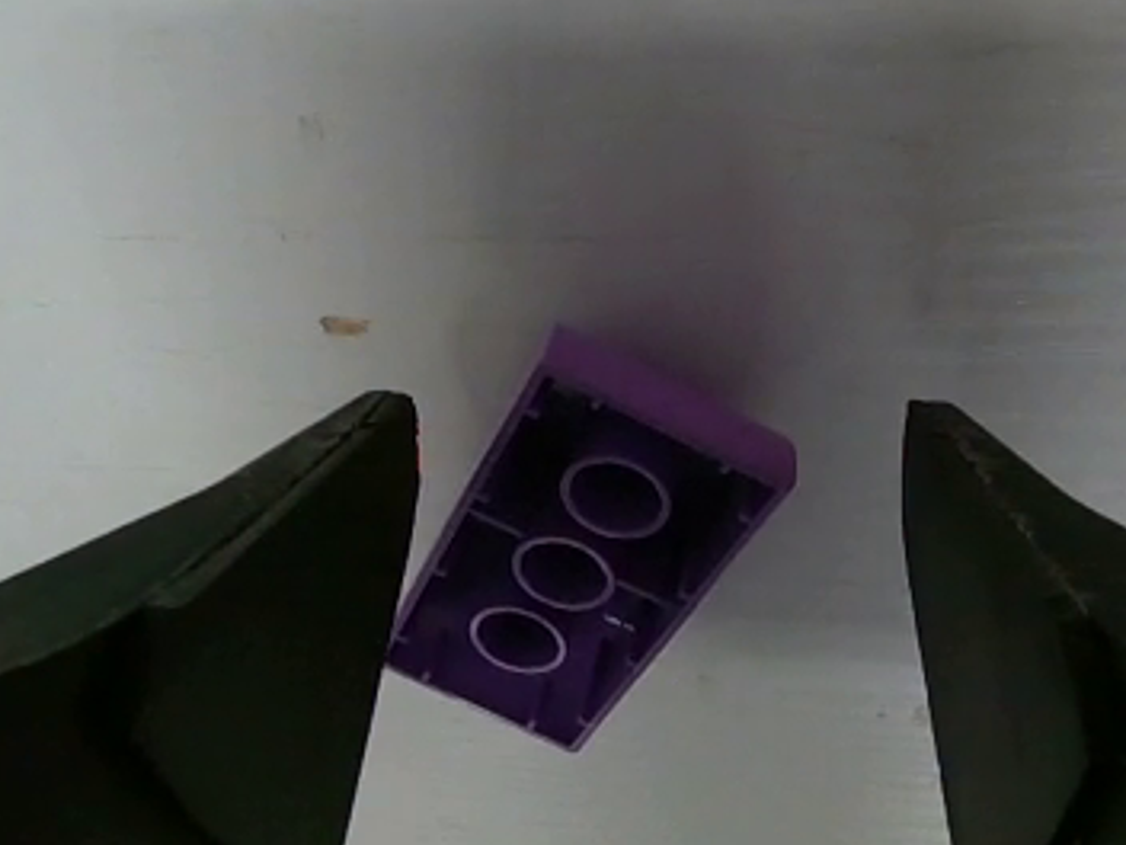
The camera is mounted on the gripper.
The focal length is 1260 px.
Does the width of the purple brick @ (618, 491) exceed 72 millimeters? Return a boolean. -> False
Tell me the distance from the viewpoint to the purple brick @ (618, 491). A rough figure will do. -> Looks like 15 centimeters.
